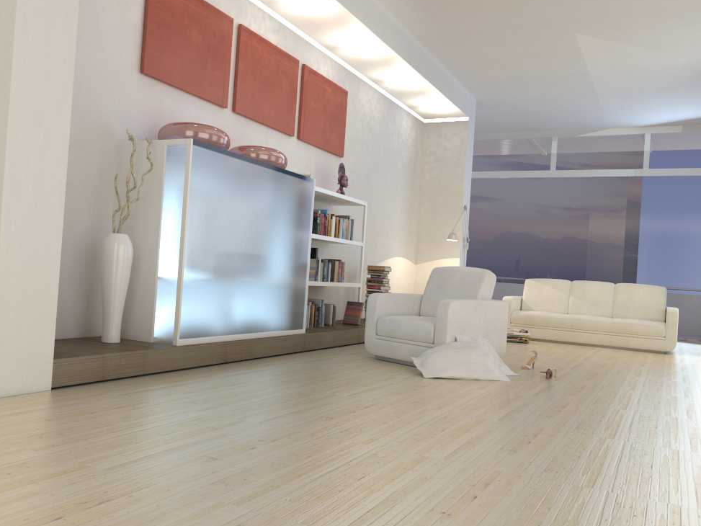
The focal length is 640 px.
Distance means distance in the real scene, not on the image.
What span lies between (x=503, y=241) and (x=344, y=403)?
13909mm

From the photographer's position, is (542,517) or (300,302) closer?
(542,517)

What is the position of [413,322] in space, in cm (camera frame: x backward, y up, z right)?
(-522, -49, 52)

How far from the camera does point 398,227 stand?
932 centimetres

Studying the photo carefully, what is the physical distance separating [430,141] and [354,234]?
107 inches

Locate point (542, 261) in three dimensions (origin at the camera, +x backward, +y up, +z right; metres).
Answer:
(-17.03, 0.05, 5.13)

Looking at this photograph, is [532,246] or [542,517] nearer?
[542,517]

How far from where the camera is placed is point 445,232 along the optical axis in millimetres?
9787

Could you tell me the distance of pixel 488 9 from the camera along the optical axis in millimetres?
6700

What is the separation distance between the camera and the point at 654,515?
6.75 ft

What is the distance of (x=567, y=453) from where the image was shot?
9.08 feet

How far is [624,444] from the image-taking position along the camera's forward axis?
301 centimetres

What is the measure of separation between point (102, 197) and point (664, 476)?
3.81 m

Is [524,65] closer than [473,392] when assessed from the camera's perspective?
No

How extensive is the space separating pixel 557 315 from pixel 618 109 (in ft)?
12.3

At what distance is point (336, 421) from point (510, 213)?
14.5 m

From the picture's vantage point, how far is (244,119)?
5.92m

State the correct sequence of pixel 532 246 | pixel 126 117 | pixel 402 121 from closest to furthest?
pixel 126 117
pixel 402 121
pixel 532 246

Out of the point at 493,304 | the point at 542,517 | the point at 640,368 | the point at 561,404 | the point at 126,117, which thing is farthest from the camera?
the point at 640,368

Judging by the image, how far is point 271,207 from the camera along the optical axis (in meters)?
5.18

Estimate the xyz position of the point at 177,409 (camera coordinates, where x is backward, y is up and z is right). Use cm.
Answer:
(-312, -72, -84)

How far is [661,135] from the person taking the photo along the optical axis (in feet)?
36.6

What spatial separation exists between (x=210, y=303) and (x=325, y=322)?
7.82 feet
